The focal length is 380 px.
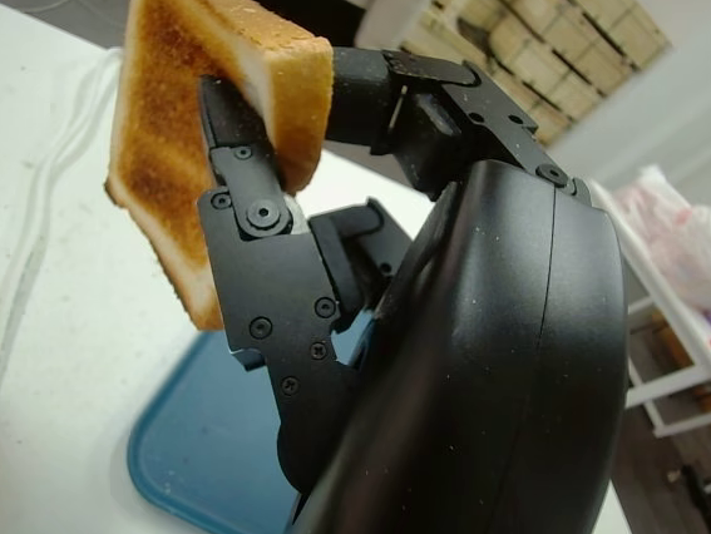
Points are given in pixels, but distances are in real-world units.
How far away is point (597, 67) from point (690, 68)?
74.9 cm

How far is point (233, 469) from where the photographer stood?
241 mm

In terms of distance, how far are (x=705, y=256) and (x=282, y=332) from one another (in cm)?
147.3

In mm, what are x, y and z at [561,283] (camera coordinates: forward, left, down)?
(64, -35, 3)

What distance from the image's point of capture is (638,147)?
10.700 feet

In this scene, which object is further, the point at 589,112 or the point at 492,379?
the point at 589,112

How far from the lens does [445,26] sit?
2.755 meters

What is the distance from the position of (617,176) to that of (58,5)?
4.175m

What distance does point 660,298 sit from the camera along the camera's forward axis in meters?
1.139

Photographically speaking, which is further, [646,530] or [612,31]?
[612,31]

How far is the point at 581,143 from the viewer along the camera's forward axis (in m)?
3.342

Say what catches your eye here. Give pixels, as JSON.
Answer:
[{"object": "toast", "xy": [184, 142]}]

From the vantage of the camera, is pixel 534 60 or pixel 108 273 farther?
pixel 534 60

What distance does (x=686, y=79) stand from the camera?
112.63 inches

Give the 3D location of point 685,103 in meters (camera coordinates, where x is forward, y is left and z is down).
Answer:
(2.978, -2.725, -1.349)

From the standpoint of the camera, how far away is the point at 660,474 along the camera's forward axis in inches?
70.80

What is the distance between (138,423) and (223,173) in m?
0.212

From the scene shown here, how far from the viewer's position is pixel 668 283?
3.882 ft
